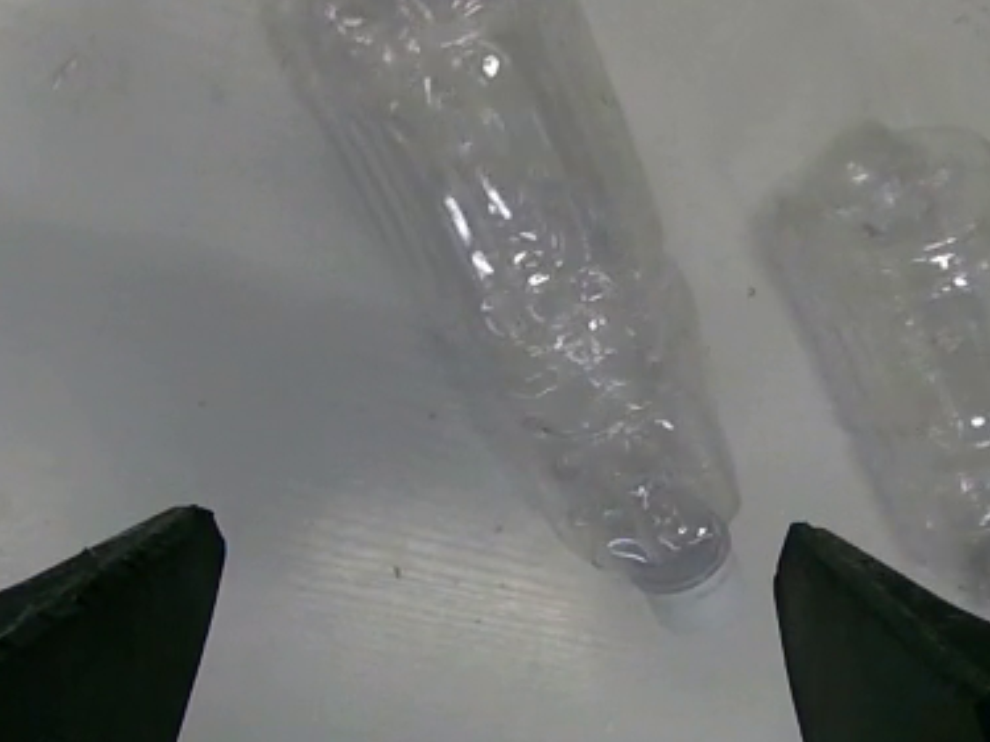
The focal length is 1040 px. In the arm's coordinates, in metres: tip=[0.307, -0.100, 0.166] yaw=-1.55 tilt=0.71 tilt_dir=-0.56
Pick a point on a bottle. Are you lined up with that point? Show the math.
Bottle: pixel (901, 249)
Going straight down, the gripper lands at: (284, 331)
Offset right in the picture ≈ 0.206 m
Offset up in the picture ≈ 0.011 m
Picture right, in the arm's axes = (cos(yaw), sin(yaw)) = (cos(-1.55), sin(-1.55)) = (0.021, -1.000)
Picture up, in the arm's axes = (-sin(yaw), cos(yaw)) = (1.000, 0.021)
Move = offset right * picture right + offset up * picture up = 0.206 * (0.021, -1.000) + 0.011 * (1.000, 0.021) = (0.015, -0.206) m
Goal = tip + move = (0.307, -0.100) + (0.015, -0.206) = (0.322, -0.306) m
Length of the move = sqrt(0.015^2 + (-0.206)^2) = 0.207 m
Lined up (within 0.02 m)? 0.207 >= 0.02, so no
